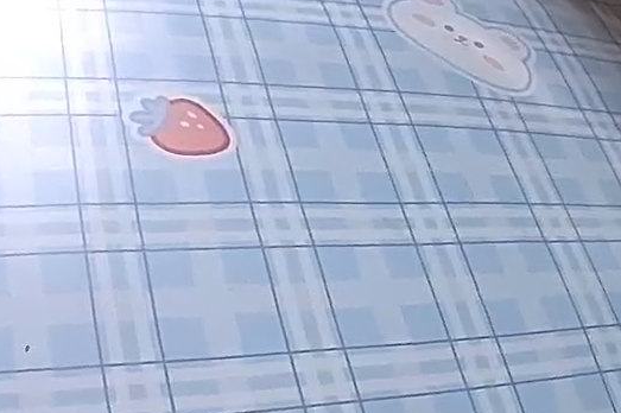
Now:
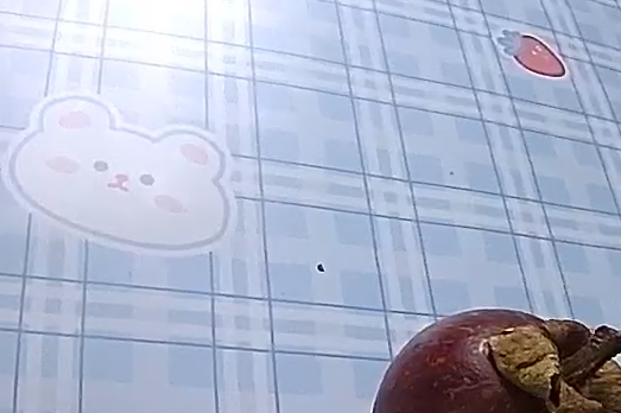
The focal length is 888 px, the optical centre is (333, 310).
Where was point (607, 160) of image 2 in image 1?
[282, 268]
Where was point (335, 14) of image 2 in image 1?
out of view
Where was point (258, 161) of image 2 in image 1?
out of view
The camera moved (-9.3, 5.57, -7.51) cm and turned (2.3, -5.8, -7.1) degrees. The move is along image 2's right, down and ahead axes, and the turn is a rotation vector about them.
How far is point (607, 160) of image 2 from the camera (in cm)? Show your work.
Match in image 1: (282, 268)
Lens distortion: too large to triangulate
Depth by eye ≈ 32.6 cm
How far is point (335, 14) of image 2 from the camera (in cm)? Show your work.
Match in image 1: out of view, so can't triangulate
Depth by eye ≈ 31.6 cm
